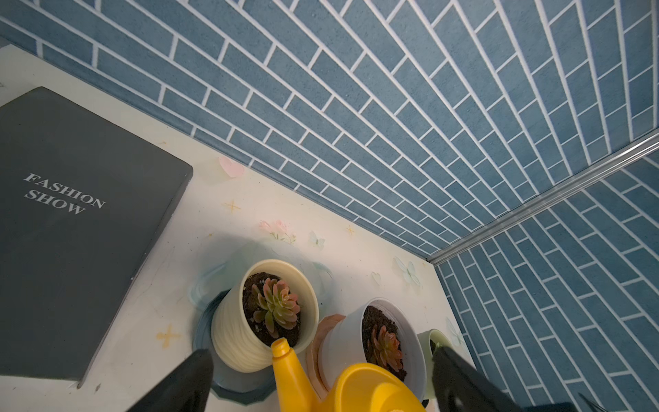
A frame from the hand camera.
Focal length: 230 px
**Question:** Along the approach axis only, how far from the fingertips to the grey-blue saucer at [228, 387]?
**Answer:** About 9.7 cm

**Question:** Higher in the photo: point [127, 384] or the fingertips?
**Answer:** The fingertips

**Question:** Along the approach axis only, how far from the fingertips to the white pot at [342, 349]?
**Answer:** About 13.6 cm

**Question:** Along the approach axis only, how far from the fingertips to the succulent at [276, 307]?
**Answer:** About 13.1 cm

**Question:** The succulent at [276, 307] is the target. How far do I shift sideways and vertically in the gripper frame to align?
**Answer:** Left by 5.3 cm, then down by 11.7 cm

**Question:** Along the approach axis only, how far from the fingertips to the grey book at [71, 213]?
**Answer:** About 15.6 cm

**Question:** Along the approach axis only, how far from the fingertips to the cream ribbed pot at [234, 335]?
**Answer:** About 9.9 cm

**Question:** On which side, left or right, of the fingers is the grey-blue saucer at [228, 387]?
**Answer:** Left

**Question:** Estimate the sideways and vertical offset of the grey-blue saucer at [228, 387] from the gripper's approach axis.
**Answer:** Left by 11.2 cm, then down by 20.3 cm

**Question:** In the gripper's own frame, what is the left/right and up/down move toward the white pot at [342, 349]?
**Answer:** Right by 2.5 cm, then down by 19.4 cm

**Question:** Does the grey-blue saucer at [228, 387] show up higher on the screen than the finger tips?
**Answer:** No

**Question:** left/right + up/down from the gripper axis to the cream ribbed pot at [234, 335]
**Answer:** Left by 9.1 cm, then down by 12.0 cm

